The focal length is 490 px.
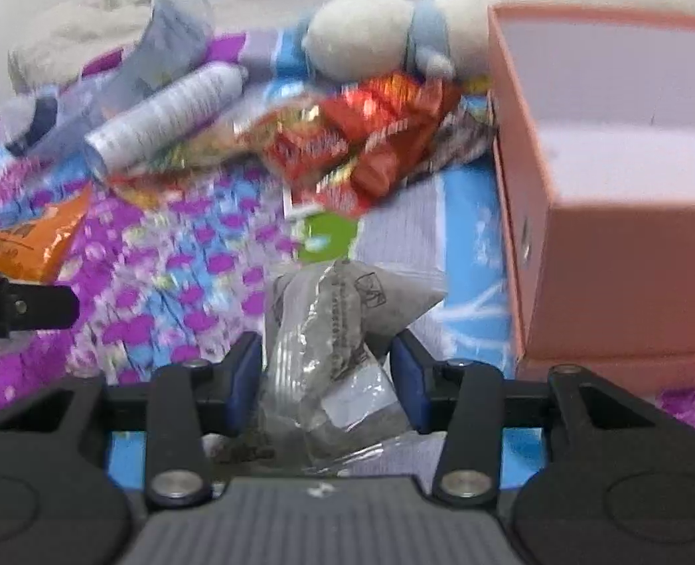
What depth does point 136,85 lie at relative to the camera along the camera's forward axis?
46.9cm

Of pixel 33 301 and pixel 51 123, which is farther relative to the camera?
pixel 51 123

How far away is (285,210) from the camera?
39.0cm

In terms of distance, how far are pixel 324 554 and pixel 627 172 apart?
0.413 m

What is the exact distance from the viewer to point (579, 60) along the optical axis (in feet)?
1.262

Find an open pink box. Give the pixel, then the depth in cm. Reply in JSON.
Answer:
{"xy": [667, 225], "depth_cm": 15.4}

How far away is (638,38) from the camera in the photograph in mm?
353

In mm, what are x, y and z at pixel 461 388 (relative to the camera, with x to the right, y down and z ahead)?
(22, 20, 91)

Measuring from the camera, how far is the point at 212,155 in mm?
437

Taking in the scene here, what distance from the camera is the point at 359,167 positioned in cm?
37.1

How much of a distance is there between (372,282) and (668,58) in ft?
1.375

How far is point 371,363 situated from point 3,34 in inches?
65.05

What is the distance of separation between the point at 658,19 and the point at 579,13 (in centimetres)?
8.3

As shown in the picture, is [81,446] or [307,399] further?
[307,399]

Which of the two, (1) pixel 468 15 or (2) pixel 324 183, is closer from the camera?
(2) pixel 324 183

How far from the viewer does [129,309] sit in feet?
1.037

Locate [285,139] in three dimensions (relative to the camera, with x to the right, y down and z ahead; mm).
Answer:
(-52, -119, 395)

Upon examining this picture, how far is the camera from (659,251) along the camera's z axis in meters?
0.163
